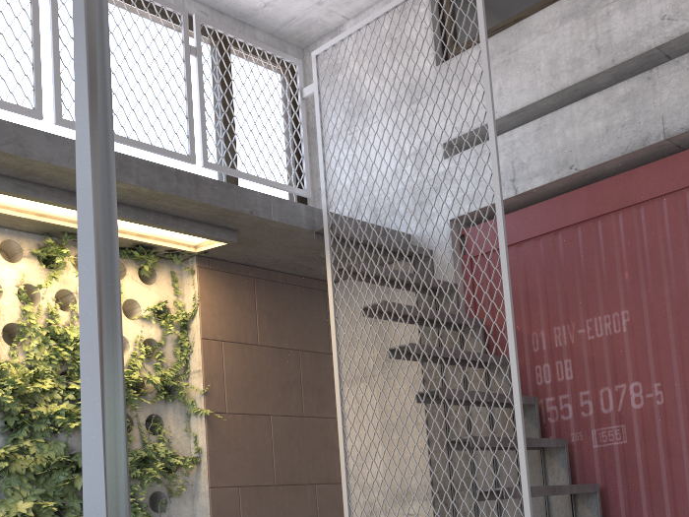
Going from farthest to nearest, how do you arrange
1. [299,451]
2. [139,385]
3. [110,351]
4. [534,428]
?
[299,451] → [139,385] → [534,428] → [110,351]

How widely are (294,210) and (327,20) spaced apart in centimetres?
224

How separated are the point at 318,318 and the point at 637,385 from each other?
2.56 meters

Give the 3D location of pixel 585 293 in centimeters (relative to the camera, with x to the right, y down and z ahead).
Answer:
(151, 22, 543)

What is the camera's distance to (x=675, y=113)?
5092 mm

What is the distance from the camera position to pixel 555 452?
17.2 feet

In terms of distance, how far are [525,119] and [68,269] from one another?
3.15 metres

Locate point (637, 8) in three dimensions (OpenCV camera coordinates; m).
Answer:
(1.74, -1.45, 5.41)

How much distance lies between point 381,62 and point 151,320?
2.68 meters

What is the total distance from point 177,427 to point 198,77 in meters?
2.21

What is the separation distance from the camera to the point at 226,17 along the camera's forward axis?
7.11 m

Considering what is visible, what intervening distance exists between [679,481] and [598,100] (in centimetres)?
235

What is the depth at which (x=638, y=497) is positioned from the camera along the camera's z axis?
193 inches

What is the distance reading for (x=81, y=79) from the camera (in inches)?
75.9

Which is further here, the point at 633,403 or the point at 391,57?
the point at 391,57

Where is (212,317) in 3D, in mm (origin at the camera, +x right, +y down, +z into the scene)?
(-905, 407, 5977)

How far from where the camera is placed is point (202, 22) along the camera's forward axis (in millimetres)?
5507

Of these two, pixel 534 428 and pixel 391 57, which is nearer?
pixel 534 428

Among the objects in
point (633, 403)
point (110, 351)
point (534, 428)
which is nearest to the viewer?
point (110, 351)

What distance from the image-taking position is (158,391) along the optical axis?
5.74 meters

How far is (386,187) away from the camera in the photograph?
6.69 metres

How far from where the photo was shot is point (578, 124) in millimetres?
5556
